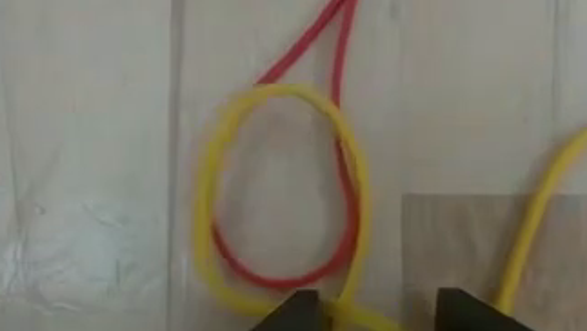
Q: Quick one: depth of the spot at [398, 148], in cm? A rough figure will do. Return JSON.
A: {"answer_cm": 11}
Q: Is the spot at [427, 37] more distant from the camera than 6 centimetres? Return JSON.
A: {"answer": true}
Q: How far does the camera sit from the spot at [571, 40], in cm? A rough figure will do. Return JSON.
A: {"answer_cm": 11}
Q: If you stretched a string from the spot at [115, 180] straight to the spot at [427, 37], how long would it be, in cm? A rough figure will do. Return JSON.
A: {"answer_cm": 6}
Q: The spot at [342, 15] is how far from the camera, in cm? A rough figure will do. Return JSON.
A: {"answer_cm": 11}
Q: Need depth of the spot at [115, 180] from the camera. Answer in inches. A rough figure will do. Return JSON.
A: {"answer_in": 4}
